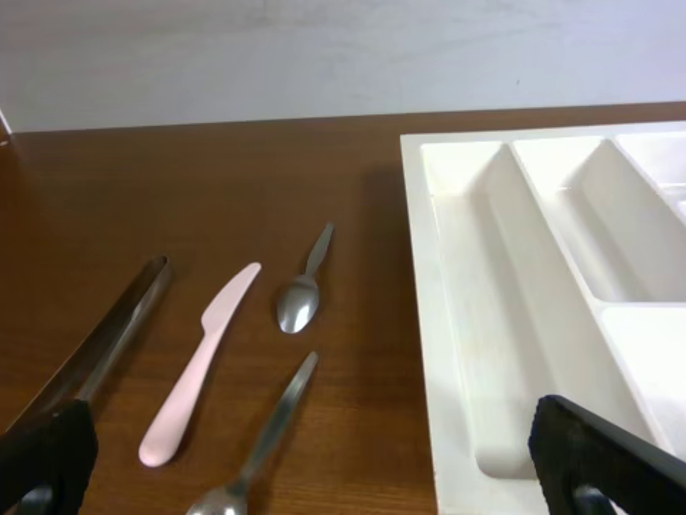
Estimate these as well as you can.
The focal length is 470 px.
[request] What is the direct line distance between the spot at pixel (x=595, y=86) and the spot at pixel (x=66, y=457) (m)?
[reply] 0.641m
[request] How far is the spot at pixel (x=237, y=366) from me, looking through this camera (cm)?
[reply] 29.6cm
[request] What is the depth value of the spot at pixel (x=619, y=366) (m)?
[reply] 0.223m
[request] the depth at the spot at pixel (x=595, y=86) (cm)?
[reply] 56.4cm
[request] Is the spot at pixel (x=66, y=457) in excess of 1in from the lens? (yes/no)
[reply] yes
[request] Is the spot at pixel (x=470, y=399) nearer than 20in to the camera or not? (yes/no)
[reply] yes
